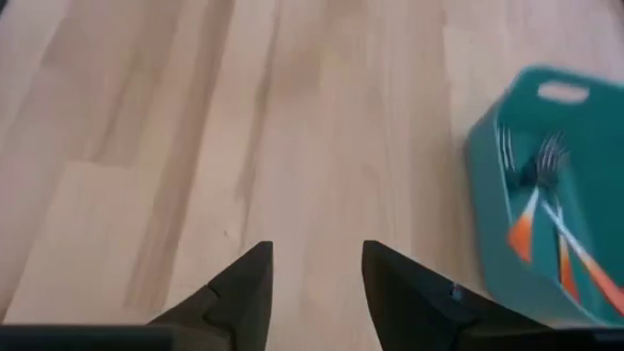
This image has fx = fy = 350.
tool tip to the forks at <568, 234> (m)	0.309
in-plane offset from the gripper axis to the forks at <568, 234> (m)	right 0.239 / down 0.084
